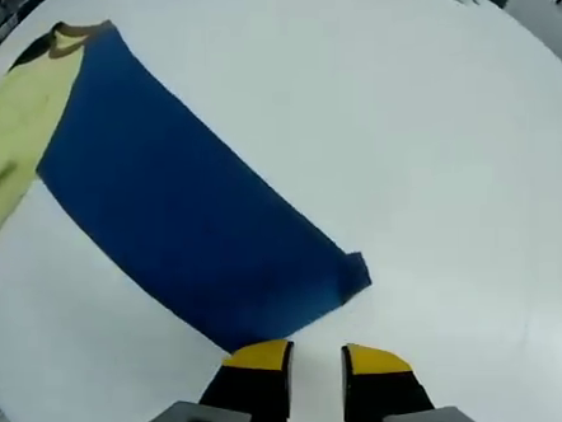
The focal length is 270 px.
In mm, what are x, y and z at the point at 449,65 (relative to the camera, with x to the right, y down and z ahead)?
(199, -183, 245)

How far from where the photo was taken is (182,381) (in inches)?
5.36

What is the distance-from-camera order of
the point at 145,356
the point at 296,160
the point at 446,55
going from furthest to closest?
the point at 446,55, the point at 296,160, the point at 145,356

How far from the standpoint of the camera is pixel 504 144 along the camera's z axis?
21.2cm

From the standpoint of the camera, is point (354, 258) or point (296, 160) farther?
point (296, 160)

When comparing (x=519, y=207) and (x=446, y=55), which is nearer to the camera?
(x=519, y=207)

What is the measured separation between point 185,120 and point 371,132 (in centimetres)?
14.8

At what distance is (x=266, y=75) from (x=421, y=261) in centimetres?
19.5

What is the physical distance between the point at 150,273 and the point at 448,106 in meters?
0.30

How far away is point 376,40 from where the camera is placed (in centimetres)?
24.5

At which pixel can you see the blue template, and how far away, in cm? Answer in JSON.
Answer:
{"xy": [181, 215], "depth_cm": 16.8}

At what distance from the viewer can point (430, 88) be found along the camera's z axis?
0.738ft

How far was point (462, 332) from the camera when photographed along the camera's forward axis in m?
0.15

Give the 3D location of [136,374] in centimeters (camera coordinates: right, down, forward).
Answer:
(-9.9, 10.5, 13.5)

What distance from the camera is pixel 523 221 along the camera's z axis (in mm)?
183

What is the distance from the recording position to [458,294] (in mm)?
160

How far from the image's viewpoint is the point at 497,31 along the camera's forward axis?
32.8cm

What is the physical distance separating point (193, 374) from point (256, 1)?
37.9 centimetres

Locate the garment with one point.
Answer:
(9, 139)
